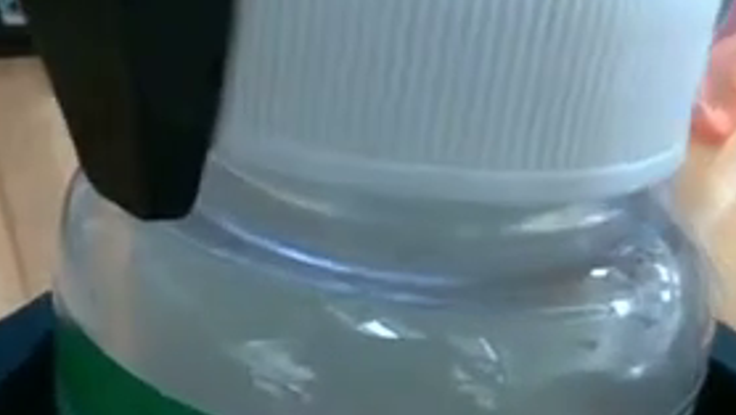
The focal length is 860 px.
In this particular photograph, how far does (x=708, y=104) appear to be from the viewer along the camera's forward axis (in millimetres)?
281

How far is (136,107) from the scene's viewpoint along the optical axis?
2.39 inches

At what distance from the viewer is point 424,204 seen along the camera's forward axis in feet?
0.21

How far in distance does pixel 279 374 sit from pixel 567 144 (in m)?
0.03

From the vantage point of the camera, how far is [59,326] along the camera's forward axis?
76mm

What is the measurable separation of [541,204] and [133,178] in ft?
0.10

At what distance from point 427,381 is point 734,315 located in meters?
0.18

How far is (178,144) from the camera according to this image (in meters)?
0.06

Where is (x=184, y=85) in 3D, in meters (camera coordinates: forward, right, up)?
(0.061, -0.013, 0.009)

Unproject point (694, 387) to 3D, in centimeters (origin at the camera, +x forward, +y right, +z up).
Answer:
(7.7, 2.8, -1.5)

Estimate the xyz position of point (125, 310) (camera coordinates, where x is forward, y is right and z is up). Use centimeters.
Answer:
(6.8, -2.0, -0.8)

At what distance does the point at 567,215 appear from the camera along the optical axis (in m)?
0.07

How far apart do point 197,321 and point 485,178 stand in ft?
0.08

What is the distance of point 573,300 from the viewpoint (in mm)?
69

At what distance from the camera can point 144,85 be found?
0.06 metres

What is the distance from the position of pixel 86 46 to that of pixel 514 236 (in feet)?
0.11

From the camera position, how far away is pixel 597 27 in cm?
6.1
